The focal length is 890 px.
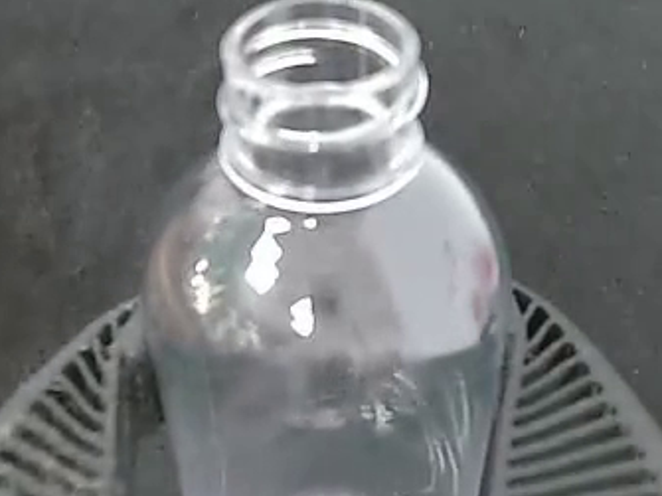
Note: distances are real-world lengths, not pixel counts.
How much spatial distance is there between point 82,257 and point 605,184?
0.119 meters

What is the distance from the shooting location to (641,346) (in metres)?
0.190

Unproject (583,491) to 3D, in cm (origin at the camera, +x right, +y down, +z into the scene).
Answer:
(2.6, 2.5, 9.4)

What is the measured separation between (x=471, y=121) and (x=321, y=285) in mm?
124

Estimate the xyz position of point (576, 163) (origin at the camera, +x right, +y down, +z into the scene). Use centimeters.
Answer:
(5.8, -2.0, 21.2)

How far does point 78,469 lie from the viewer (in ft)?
0.322

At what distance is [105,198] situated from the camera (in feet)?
0.625

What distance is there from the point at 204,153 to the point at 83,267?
0.038 metres

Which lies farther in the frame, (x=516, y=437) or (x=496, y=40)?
(x=496, y=40)

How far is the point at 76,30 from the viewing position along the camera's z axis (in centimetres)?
21.2

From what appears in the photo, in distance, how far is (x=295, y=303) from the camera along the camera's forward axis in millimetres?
100

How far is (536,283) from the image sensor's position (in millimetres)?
194

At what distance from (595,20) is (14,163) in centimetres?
15.1

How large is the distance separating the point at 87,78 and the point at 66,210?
0.036 meters

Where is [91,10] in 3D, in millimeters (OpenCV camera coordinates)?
(-58, -58, 216)

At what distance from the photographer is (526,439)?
102mm

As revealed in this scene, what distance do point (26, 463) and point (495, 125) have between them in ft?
0.480

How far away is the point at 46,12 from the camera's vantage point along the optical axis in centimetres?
21.4

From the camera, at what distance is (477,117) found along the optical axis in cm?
21.5

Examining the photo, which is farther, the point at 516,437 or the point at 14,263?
the point at 14,263
